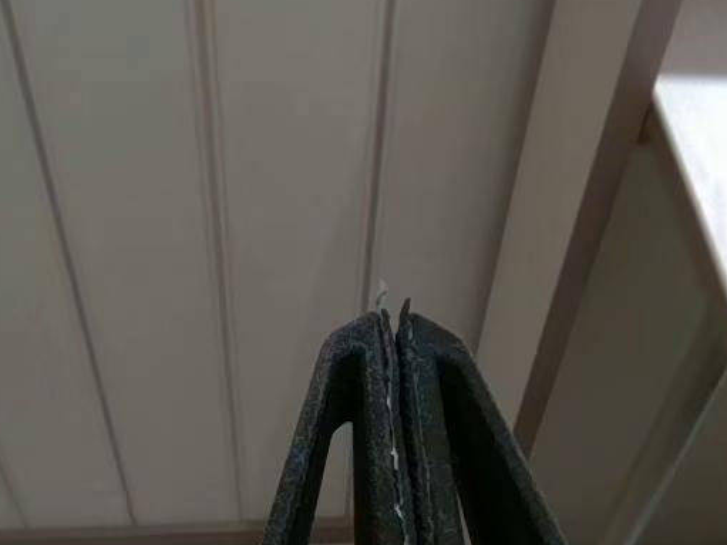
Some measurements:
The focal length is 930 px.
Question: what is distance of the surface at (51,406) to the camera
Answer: 908 mm.

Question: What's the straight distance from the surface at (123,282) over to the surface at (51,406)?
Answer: 195 mm.

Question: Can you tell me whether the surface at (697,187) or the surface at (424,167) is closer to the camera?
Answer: The surface at (697,187).

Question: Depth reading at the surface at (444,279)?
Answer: 827 mm.

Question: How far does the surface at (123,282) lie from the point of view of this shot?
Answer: 801 mm.

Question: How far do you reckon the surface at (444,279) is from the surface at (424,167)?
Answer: 125 mm.

